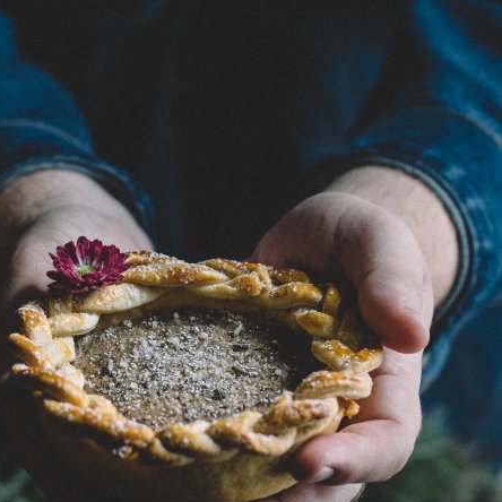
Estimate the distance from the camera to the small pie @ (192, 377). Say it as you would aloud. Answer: Thirty-five centimetres.
